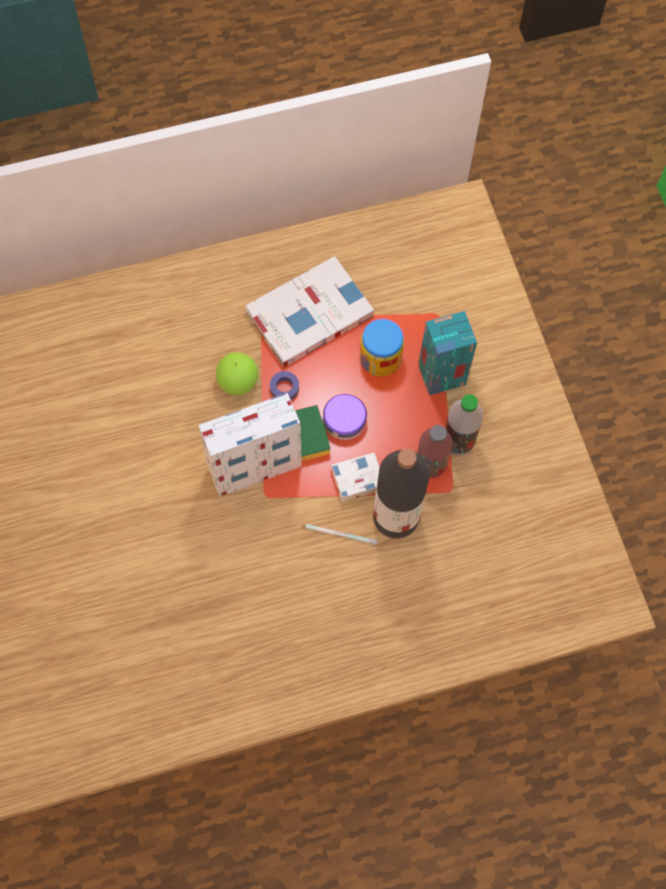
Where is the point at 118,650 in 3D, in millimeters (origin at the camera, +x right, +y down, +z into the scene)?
(-388, 372, 2313)

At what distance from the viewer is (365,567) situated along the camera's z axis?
2376 mm

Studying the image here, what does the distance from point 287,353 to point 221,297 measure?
19.5 centimetres

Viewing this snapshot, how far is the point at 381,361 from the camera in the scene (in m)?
2.45

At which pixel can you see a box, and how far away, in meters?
(252,444), 2.249 meters

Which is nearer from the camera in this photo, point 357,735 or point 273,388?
point 273,388

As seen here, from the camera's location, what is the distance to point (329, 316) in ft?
8.31

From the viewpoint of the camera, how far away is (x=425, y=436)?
2.33 meters

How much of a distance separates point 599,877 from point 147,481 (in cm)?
140.4

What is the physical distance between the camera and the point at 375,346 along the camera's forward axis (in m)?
2.43

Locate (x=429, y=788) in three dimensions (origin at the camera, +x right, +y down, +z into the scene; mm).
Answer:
(225, 798, 2974)

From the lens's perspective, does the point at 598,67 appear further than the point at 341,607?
Yes

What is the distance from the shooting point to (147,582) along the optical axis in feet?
7.74

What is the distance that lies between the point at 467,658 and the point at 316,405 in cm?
55.5

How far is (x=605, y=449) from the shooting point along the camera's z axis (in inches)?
129.57

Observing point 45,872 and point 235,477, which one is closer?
point 235,477

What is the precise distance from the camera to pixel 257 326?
8.343 feet

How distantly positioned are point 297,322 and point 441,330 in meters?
0.33
